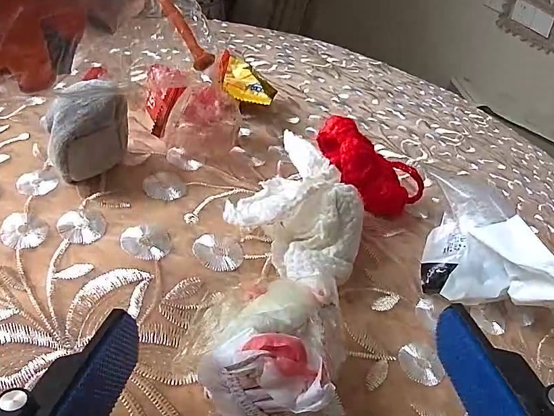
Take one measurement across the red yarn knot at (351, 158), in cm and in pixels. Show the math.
Actual size ≈ 7.3 cm
Opposite edges: (318, 133), (409, 203)
Size in the image = √((409 - 318)² + (203 - 133)²) = 115 px
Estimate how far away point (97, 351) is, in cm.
8.4
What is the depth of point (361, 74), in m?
0.553
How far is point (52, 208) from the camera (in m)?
0.189
